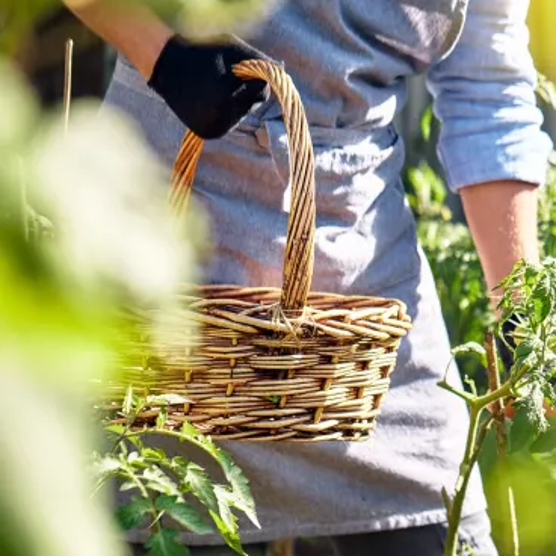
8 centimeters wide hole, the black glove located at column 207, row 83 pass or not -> nope
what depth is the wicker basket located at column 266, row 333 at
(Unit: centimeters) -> 231.1 centimeters
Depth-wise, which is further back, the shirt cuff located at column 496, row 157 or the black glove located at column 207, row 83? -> the shirt cuff
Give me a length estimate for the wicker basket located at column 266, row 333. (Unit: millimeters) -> 372 millimeters
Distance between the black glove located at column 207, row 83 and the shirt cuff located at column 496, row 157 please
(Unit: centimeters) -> 62.4 centimeters
